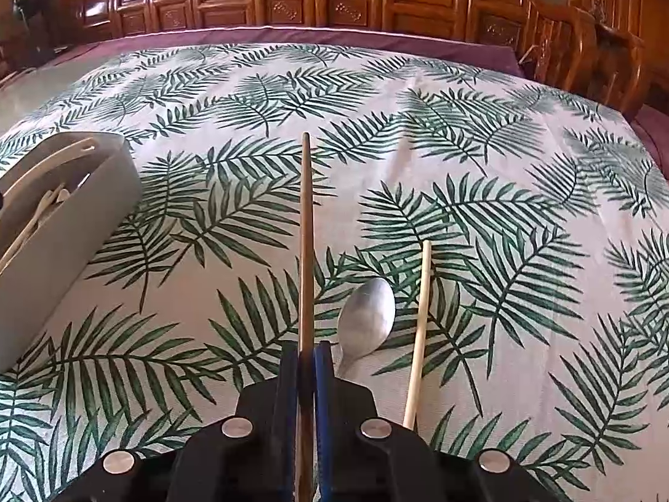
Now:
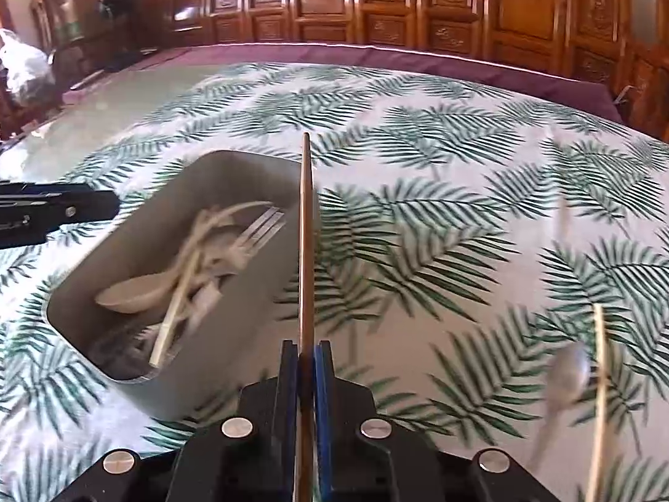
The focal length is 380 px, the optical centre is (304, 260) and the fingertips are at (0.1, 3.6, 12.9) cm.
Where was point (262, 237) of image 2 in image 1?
[64, 201]
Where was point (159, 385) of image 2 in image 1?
out of view
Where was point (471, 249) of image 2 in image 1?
[279, 196]
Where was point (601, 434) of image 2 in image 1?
[417, 384]
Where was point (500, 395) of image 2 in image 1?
[283, 339]
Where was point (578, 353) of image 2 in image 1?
[376, 291]
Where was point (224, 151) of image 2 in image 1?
[65, 133]
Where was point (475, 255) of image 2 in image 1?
[283, 202]
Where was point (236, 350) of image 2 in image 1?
[52, 307]
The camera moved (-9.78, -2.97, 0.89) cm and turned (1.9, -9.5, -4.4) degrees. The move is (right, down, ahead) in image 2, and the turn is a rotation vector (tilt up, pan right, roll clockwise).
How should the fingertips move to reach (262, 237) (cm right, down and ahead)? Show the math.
Match in image 1: (64, 201)
Lens distortion: too large to triangulate
Estimated depth ≈ 27.9 cm
Right of the camera = (x − centre x) × depth / focal length = (262 − 304) × 27.9 / 380 = -3.1 cm
Down from the camera = (y − centre y) × depth / focal length = (237 − 260) × 27.9 / 380 = -1.7 cm
From the fingertips = (right, down, depth) − fingertips = (-3.1, -1.7, 27.9) − (0.1, 3.6, 12.9) = (-3.2, -5.3, 15.0) cm
Is that point where the fingertips would close? no
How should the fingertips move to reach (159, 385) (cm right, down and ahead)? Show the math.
Match in image 1: out of view, so can't triangulate
Estimated depth ≈ 18.0 cm
Right of the camera ≈ -7.6 cm
Down from the camera ≈ 6.5 cm
From the fingertips = (right, down, depth) − fingertips = (-7.6, 6.5, 18.0) − (0.1, 3.6, 12.9) = (-7.7, 2.9, 5.1) cm
Is that point where the fingertips would close? no
